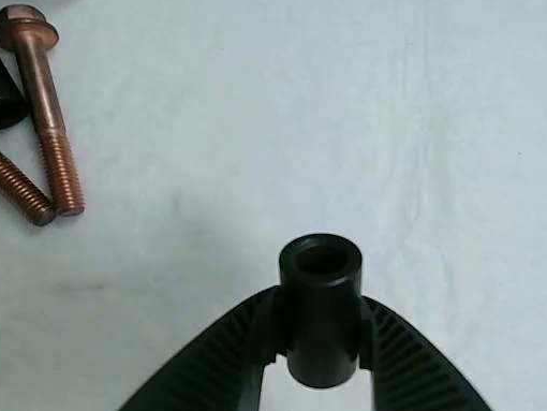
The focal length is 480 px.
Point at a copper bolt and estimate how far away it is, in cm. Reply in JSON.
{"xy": [23, 32], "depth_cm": 16.7}
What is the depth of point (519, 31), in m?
0.206
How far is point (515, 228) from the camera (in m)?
0.188
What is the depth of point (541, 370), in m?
0.178
